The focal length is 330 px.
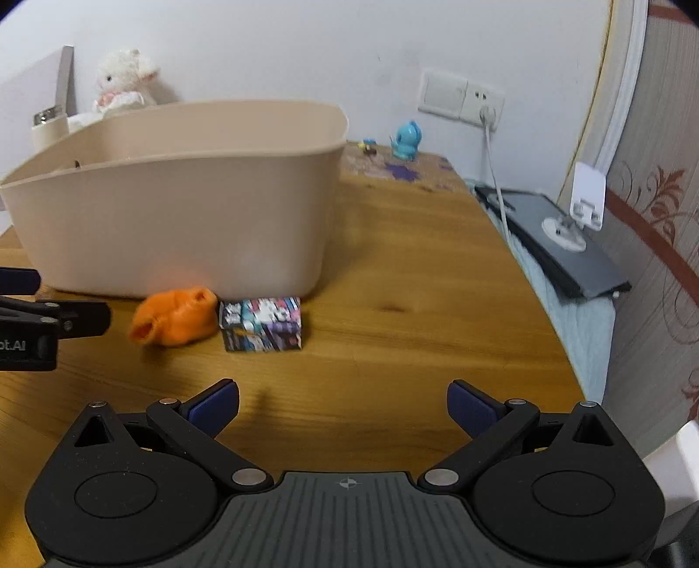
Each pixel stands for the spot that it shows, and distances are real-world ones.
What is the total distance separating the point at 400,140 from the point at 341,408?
0.496 m

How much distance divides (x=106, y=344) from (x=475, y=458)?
0.787 ft

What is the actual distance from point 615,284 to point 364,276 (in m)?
0.475

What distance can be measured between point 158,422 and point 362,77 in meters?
0.630

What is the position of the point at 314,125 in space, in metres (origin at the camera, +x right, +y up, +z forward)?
(-0.037, 0.185, 0.297)

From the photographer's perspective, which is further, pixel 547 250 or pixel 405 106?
pixel 405 106

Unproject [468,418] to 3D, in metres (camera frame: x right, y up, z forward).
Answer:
(0.044, -0.042, 0.111)

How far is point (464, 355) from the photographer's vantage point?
0.226 m

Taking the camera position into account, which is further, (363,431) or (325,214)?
(325,214)

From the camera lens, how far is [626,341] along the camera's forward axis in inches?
18.96

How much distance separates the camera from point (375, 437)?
174 millimetres

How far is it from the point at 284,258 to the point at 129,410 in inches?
5.43

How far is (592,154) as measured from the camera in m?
0.541

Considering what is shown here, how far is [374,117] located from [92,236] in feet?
1.813

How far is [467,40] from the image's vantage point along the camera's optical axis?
1.411 feet

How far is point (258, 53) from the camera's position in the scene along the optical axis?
45.5 cm

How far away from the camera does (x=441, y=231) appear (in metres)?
0.354

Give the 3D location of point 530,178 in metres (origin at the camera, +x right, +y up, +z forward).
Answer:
(0.416, 0.294, 0.627)

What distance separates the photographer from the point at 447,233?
35.4cm

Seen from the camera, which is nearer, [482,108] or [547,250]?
[547,250]

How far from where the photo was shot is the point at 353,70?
48.9 cm

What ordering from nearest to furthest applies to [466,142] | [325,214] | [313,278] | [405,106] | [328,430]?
1. [328,430]
2. [325,214]
3. [313,278]
4. [405,106]
5. [466,142]

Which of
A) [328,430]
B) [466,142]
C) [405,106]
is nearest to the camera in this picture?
[328,430]
